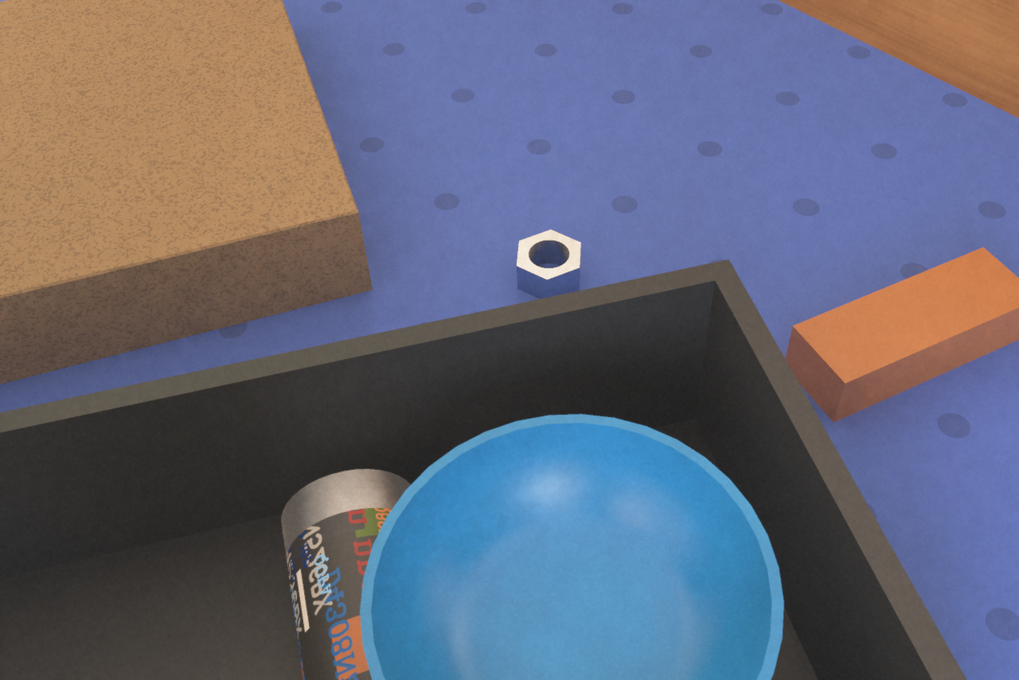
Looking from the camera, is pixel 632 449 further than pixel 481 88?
No

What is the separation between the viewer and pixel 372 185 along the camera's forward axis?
1.680ft

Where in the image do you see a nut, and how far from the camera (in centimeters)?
(548, 253), 46.9 centimeters

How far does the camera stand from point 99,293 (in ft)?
1.38

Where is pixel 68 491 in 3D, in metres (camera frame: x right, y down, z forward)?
(-0.140, 0.048, 0.354)

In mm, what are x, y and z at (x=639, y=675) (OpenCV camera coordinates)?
(36, 93, 308)

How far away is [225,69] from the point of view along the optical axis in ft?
1.64

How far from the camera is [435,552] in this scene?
0.32m

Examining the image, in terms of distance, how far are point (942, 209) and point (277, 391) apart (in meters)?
0.31

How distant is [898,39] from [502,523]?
19.08 inches

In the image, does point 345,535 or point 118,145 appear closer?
point 345,535

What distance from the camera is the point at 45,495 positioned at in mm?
352

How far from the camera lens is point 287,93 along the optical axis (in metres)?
0.49

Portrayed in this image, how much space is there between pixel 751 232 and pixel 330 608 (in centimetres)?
25.8

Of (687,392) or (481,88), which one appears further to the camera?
(481,88)

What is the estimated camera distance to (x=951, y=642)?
353 mm

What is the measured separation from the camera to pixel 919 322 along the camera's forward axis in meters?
0.41

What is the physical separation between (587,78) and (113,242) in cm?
25.3
